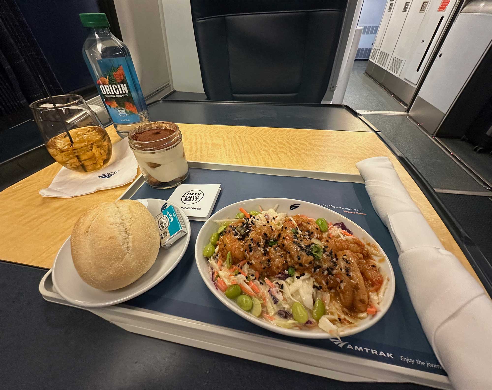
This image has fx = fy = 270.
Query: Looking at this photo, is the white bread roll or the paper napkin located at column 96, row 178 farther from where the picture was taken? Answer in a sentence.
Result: Of the white bread roll and the paper napkin located at column 96, row 178, the one farther from the camera is the paper napkin.
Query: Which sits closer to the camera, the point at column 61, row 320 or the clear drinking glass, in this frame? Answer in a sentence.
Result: Of the point at column 61, row 320 and the clear drinking glass, nearest the camera position is the point at column 61, row 320.
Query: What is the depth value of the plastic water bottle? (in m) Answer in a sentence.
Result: The depth of the plastic water bottle is 0.391 metres.
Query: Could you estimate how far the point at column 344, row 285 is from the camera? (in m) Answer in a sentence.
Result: The estimated depth of the point at column 344, row 285 from the camera is 0.232 metres.
